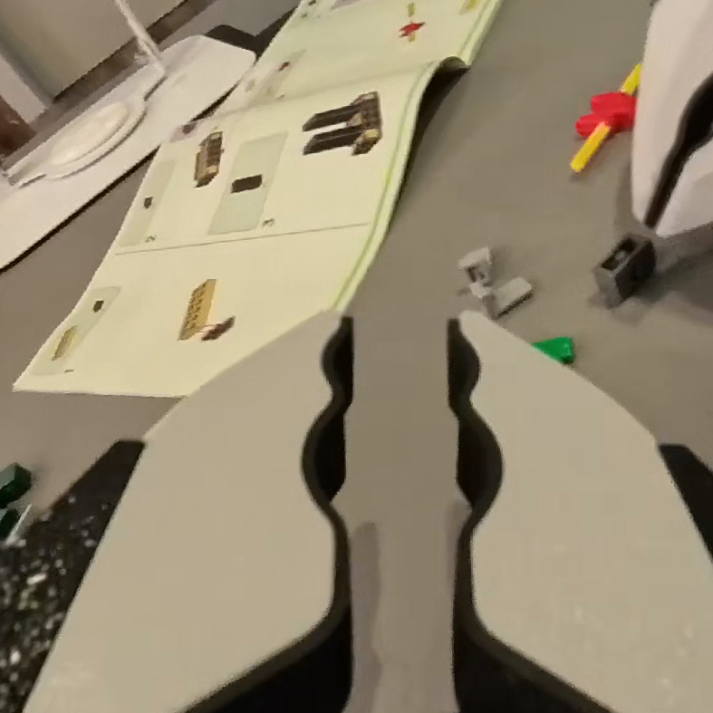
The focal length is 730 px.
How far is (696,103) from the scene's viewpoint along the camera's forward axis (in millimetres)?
179

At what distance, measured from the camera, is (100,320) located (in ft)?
1.16

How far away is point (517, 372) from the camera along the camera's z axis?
108 mm

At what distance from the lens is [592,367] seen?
195mm

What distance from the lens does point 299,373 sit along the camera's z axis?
0.11 metres

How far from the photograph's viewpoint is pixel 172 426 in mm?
99

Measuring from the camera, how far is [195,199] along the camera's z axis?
1.218 feet

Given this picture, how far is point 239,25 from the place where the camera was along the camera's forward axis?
0.56 meters
